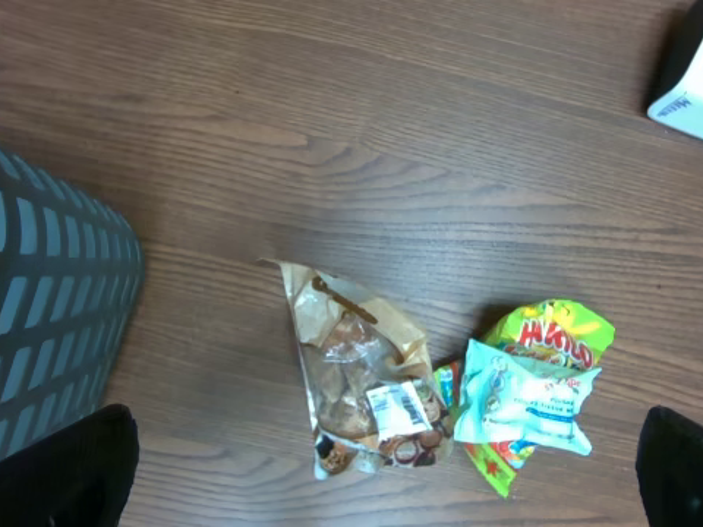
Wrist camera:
(1) Would the packet at (377, 409) make it through a 8cm-wide passage?
Options: Yes | No
Solution: No
(2) How far are the packet at (377, 409) and the grey slatted bin at (25, 253) from each other?
Options: 26.8cm | 12.3cm | 58.7cm | 128.3cm
Solution: 26.8cm
(3) Estimate the physical length of the packet at (377, 409) from the picture.
Options: 60.2cm | 31.0cm | 16.0cm
Solution: 16.0cm
(4) Please identify which of the packet at (377, 409) and the grey slatted bin is nearest the camera.
Options: the grey slatted bin | the packet
Solution: the grey slatted bin
